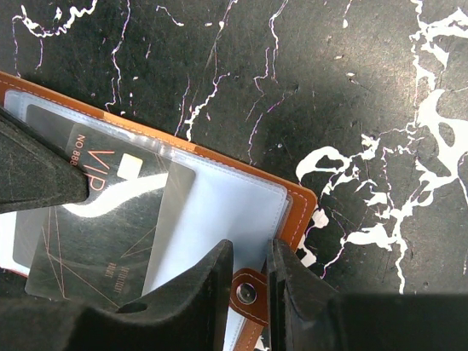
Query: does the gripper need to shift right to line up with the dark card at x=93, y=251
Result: No
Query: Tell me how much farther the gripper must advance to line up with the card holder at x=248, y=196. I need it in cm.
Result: Approx. 1.4 cm
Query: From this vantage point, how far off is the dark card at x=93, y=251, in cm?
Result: Approx. 16.3 cm
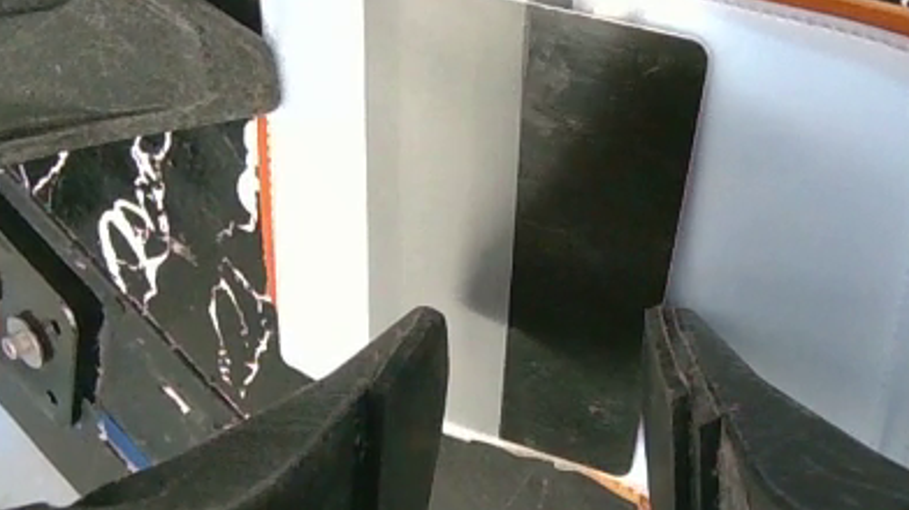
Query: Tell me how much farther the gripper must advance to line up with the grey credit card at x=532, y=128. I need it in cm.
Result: Approx. 2.0 cm
